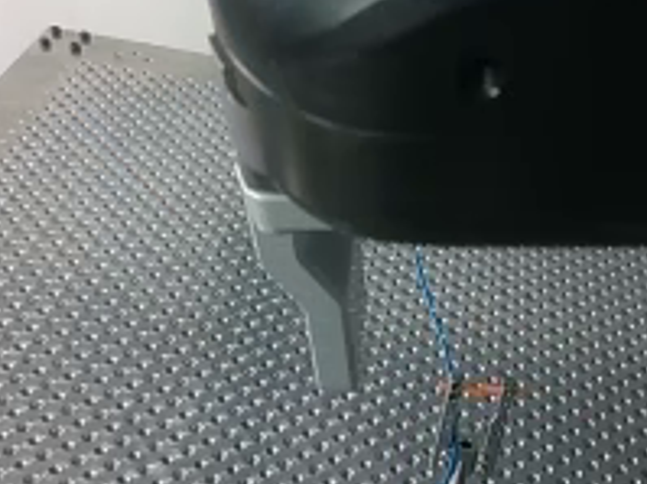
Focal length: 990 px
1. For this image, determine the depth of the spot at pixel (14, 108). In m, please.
roughly 0.960 metres
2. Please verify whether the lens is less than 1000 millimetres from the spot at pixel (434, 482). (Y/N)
Y
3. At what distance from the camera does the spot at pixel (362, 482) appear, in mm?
roughly 612 millimetres
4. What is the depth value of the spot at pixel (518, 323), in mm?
roughly 756 millimetres
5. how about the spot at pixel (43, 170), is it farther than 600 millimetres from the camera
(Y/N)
Y
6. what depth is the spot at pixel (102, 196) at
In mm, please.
roughly 853 millimetres
